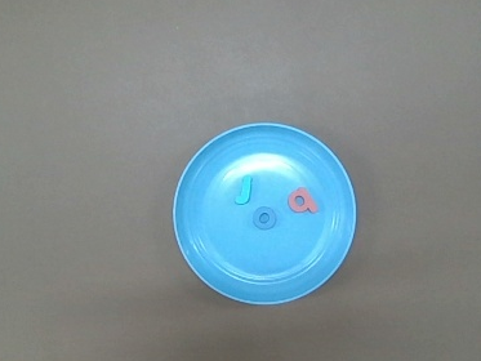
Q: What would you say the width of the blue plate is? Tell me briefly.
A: The true width of the blue plate is 7.7 in.
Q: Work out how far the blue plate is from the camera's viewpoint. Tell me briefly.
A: The scene depth at the blue plate is 21.8 in.
